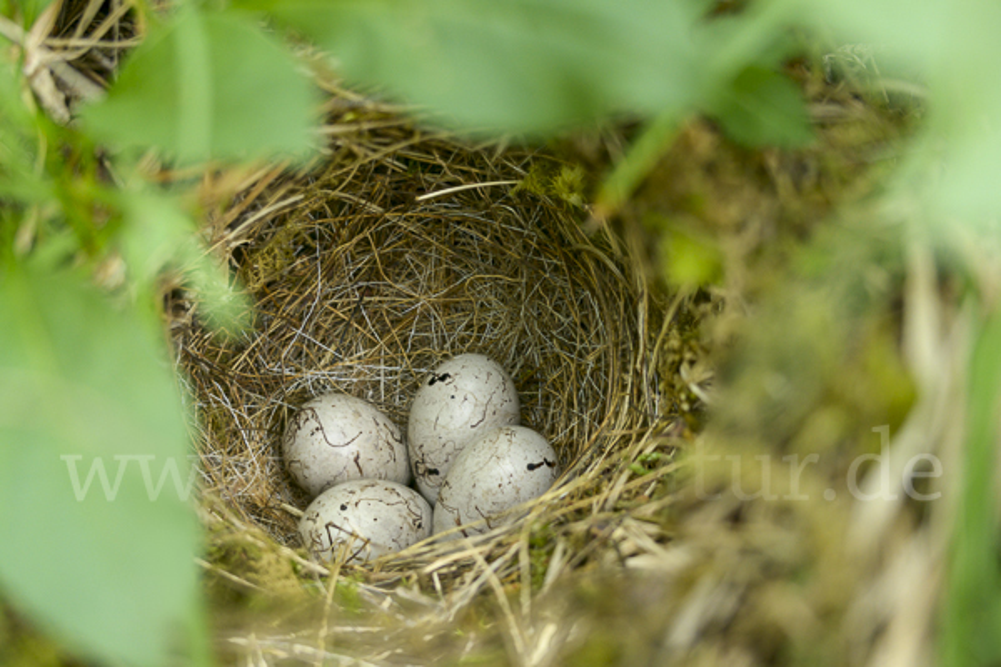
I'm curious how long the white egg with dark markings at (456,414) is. approx. 22 millimeters
